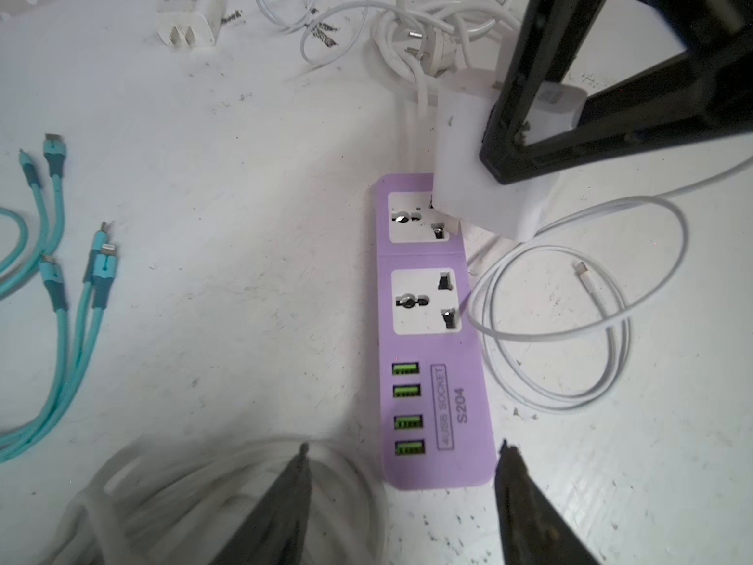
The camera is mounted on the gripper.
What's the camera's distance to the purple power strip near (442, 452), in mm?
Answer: about 138 millimeters
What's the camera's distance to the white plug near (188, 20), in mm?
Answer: about 281 millimeters
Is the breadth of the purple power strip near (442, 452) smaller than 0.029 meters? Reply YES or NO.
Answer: NO
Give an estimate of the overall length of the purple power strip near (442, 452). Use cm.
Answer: about 15.6 centimeters
